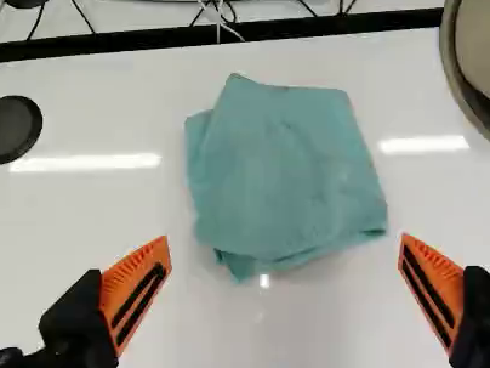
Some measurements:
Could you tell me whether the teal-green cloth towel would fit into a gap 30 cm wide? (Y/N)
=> Y
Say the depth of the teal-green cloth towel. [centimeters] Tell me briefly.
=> Around 28.6 cm.
